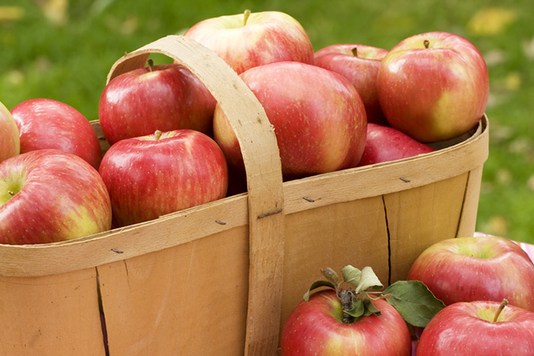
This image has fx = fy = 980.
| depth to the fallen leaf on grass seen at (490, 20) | 1295 mm |
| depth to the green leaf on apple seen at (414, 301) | 551 mm |
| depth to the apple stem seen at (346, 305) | 531 mm |
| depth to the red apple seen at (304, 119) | 559 mm |
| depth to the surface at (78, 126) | 600 mm |
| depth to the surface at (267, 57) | 611 mm |
